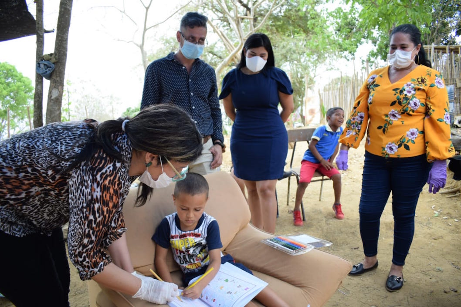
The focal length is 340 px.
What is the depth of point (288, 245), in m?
2.113
